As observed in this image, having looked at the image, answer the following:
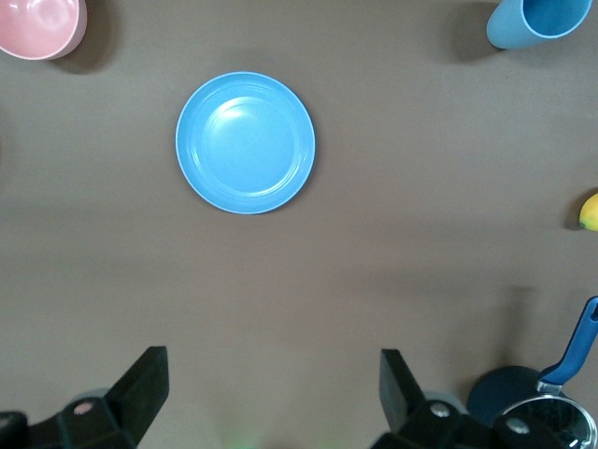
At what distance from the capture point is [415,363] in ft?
2.032

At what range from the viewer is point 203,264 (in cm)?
57.9

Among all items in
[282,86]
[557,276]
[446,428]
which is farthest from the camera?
[557,276]

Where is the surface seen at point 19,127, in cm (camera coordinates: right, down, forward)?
(-41.8, -14.6, 53.1)

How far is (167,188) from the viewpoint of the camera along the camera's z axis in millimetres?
551

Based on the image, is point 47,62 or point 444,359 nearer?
point 47,62

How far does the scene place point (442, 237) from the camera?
0.566 metres

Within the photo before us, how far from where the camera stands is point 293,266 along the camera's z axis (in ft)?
1.897

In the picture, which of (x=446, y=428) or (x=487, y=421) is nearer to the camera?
(x=446, y=428)

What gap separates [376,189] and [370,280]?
0.481 ft

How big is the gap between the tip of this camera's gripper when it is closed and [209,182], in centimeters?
41.4

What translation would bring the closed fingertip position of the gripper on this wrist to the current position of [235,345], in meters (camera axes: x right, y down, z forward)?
(-0.100, 0.143, 0.449)

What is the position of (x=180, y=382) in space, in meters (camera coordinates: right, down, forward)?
(-0.212, 0.274, 0.631)

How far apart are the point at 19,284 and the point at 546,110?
2.837 feet

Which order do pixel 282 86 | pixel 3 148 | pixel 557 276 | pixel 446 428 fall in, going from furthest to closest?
1. pixel 557 276
2. pixel 3 148
3. pixel 282 86
4. pixel 446 428

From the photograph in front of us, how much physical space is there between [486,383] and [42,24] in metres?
0.868

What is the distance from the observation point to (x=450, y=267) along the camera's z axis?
22.74 inches

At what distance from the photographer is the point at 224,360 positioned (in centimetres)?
62.0

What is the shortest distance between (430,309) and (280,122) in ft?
1.255

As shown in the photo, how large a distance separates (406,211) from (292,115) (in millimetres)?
225

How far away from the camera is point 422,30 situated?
497 mm

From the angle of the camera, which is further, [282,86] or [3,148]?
[3,148]

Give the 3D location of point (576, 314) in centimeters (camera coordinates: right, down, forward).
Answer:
(45.9, 14.8, 59.7)

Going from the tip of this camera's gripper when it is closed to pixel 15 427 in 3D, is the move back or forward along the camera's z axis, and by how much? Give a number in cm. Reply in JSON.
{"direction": "back", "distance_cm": 6.6}

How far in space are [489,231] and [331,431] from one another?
17.57 inches

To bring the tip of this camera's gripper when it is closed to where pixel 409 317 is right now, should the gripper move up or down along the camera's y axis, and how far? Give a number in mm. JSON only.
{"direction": "down", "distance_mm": 92}

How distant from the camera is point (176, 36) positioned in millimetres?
501
